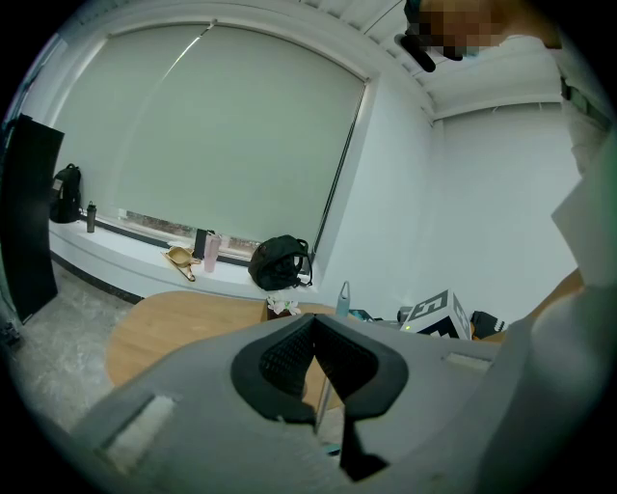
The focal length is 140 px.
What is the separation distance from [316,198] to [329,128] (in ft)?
2.02

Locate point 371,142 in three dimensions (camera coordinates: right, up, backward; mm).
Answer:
(485, 817, -965)

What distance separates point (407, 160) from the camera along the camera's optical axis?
1144 millimetres

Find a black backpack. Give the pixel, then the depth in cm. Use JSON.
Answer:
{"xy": [279, 261], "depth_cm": 87.0}

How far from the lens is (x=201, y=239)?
2.964 ft

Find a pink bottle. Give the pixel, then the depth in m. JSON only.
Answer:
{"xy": [211, 253], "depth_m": 0.807}

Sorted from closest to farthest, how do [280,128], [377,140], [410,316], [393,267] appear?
[410,316]
[280,128]
[377,140]
[393,267]

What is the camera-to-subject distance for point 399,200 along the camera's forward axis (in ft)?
3.91

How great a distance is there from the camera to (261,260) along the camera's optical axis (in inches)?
33.12

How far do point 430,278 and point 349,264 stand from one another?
0.92 m

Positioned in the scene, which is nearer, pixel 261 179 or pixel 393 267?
pixel 261 179

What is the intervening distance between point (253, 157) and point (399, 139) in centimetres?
130.6

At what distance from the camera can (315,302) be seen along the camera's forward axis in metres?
1.09

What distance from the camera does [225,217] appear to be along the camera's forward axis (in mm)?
920

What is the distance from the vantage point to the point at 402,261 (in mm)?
1394

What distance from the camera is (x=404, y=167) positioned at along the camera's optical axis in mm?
1144

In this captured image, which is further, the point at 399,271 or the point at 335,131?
the point at 399,271

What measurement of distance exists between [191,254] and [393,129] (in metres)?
1.98

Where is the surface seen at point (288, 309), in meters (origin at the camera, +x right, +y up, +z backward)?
(-0.072, -0.211, -0.453)
